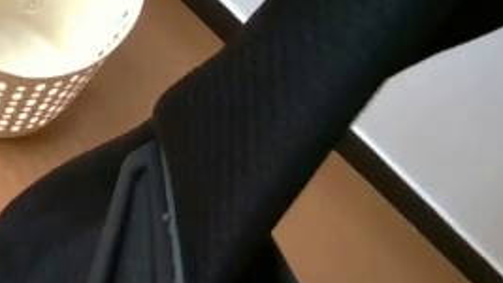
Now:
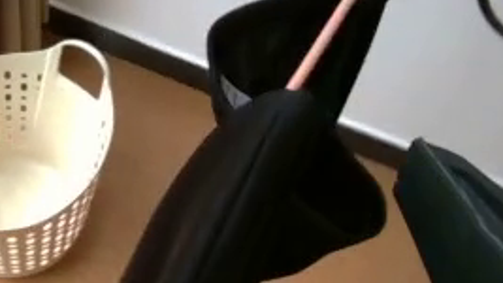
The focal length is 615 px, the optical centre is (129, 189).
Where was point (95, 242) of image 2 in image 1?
[65, 130]
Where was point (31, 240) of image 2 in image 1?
[18, 95]
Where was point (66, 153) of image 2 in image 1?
[71, 35]
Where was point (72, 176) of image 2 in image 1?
[69, 59]
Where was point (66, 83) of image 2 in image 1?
out of view
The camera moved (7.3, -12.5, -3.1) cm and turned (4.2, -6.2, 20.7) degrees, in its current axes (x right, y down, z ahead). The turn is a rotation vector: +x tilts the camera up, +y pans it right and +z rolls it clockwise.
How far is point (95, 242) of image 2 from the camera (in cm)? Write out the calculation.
In image 1: (65, 130)
Lens distortion: small
Corrected for the turn = (65, 130) rotated by (-4.2, 6.2, -20.7) degrees = (122, 189)
Shift in y = 189 - 242 = -53 px
Pixels from centre = 189 - 189 = 0 px
Depth = (focal length × move down - pixels from centre × move ahead) / shift = (615 × (-12.5) - 0 × (-3.1)) / (-53) = (-7687.5 - 0) / (-53) = -7687.5 / (-53) = 145.0 cm
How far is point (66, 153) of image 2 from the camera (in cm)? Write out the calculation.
In image 1: (71, 35)
Lens distortion: small
Corrected for the turn = (71, 35) rotated by (-4.2, 6.2, -20.7) degrees = (95, 100)
Shift in y = 100 - 153 = -53 px
Pixels from centre = 100 - 189 = -89 px
Depth = (focal length × move down - pixels from centre × move ahead) / shift = (615 × (-12.5) - (-89) × (-3.1)) / (-53) = (-7687.5 - 275.9) / (-53) = -7963.4 / (-53) = 150.3 cm
